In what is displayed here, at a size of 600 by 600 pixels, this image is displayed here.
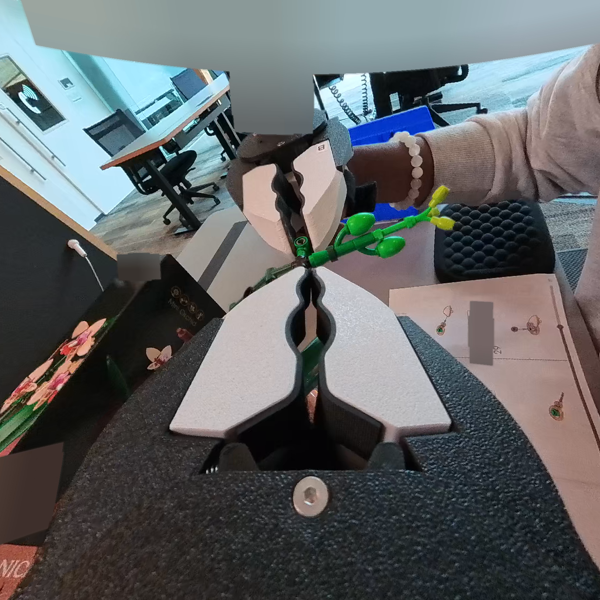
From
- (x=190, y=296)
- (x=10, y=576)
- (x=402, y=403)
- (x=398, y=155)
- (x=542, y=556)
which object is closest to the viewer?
(x=542, y=556)

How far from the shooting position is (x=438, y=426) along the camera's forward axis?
0.209 feet

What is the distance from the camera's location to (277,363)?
80 millimetres

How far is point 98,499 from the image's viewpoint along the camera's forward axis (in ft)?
0.184

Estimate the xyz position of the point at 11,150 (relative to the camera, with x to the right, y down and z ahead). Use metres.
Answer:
(-3.516, -1.826, 3.724)

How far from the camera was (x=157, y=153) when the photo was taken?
271.2 cm

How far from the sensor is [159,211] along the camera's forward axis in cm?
359.9

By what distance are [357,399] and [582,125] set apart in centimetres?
33.2

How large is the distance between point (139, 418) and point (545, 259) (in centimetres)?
40.1

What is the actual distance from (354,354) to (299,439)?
9.29 inches

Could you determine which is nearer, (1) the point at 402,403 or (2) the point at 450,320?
(1) the point at 402,403

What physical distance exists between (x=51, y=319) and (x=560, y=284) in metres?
0.542

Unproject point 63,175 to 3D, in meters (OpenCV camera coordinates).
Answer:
(-3.243, -1.713, 4.180)

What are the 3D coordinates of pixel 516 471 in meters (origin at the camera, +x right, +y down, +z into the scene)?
(0.041, 0.032, 0.055)

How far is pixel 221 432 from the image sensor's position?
6.5 cm

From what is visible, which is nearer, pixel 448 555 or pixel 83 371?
pixel 448 555

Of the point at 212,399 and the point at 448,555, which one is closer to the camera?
the point at 448,555

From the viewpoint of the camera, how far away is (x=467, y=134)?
0.289 metres

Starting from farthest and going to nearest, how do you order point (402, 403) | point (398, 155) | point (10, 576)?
point (398, 155) > point (10, 576) > point (402, 403)

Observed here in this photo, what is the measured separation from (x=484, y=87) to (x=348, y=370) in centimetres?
306.8

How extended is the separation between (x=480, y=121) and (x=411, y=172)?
0.094 metres

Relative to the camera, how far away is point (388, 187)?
293 millimetres

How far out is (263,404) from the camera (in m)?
0.070
